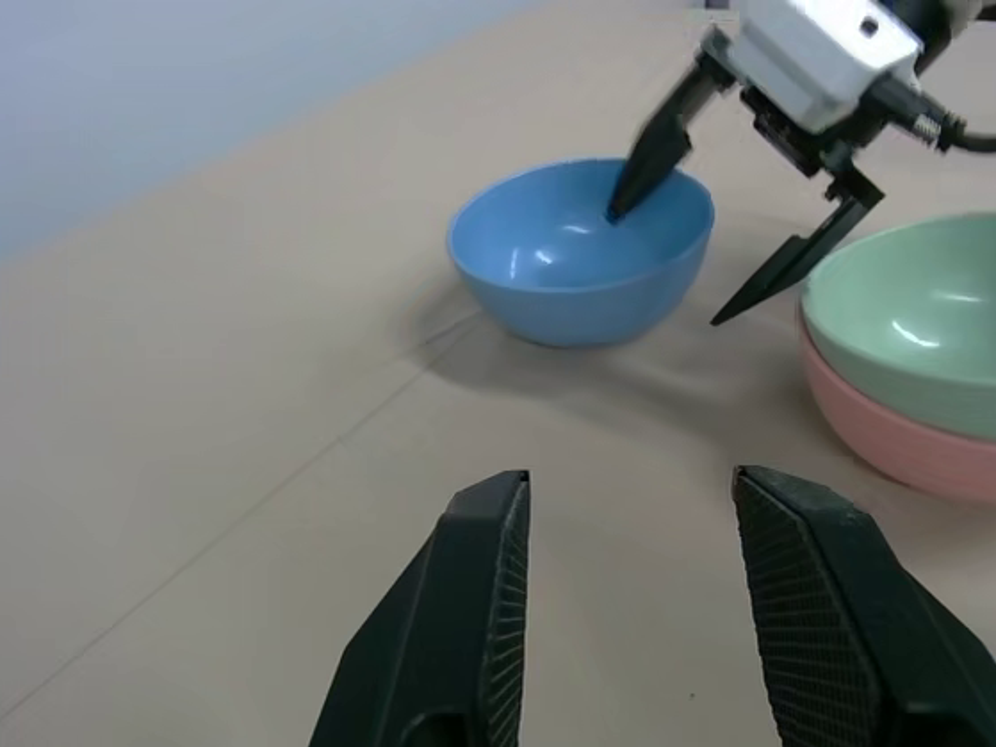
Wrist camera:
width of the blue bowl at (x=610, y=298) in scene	0.125 m.
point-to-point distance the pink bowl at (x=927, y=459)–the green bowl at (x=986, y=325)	0.104 m.
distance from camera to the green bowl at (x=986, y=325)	0.300 m.
